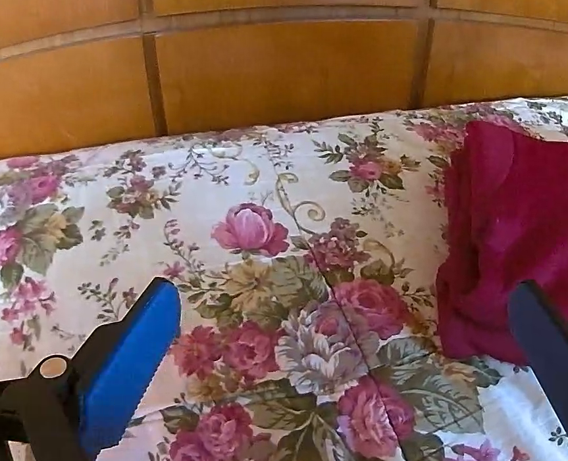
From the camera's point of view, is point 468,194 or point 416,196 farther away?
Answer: point 416,196
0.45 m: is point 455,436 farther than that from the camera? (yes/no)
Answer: No
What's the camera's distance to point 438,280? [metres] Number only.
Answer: 0.300
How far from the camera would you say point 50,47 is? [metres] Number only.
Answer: 0.433
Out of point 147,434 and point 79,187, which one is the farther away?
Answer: point 79,187
